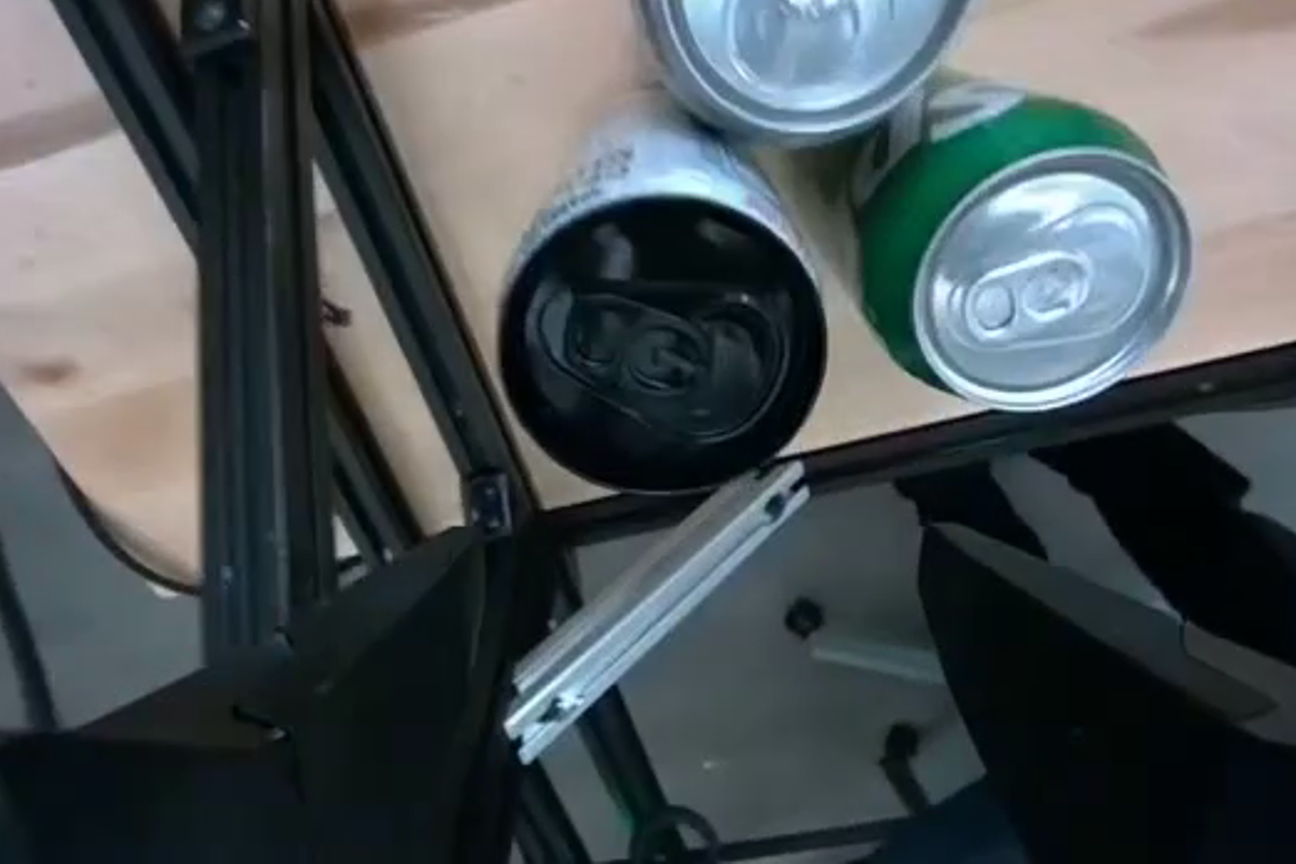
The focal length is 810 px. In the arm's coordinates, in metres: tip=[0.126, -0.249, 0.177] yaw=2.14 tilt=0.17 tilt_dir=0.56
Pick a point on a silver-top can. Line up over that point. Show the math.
Silver-top can: at (810, 33)
Going straight down, the gripper lands at: (691, 409)
Gap right in the picture ≈ 0.022 m
Gap up in the picture ≈ 0.060 m
Picture right, in the arm's axes = (cos(yaw), sin(yaw)) = (cos(2.14), sin(2.14)) = (-0.539, 0.842)
Picture up, in the arm's axes = (-sin(yaw), cos(yaw)) = (-0.842, -0.539)
Move = gap right × picture right + gap up × picture up = 0.022 × (-0.539, 0.842) + 0.060 × (-0.842, -0.539) = (-0.062, -0.014) m
Goal = tip + move = (0.126, -0.249) + (-0.062, -0.014) = (0.064, -0.263) m
Distance to move = √((-0.062)² + (-0.014)²) = 0.064 m
Lined up already (within 0.02 m)? 0.064 ≥ 0.02, so no
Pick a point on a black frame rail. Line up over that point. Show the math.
Black frame rail: at (247, 294)
Going straight down, the gripper lands at: (691, 409)
Gap right in the picture ≈ -0.102 m
Gap up in the picture ≈ 0.004 m
Picture right, in the arm's axes = (cos(yaw), sin(yaw)) = (cos(2.14), sin(2.14)) = (-0.539, 0.842)
Picture up, in the arm's axes = (-sin(yaw), cos(yaw)) = (-0.842, -0.539)
Move = gap right × picture right + gap up × picture up = -0.102 × (-0.539, 0.842) + 0.004 × (-0.842, -0.539) = (0.052, -0.088) m
Goal = tip + move = (0.126, -0.249) + (0.052, -0.088) = (0.178, -0.337) m
Distance to move = √(0.052² + (-0.088)²) = 0.102 m
Lined up already (within 0.02 m)? 0.102 ≥ 0.02, so no
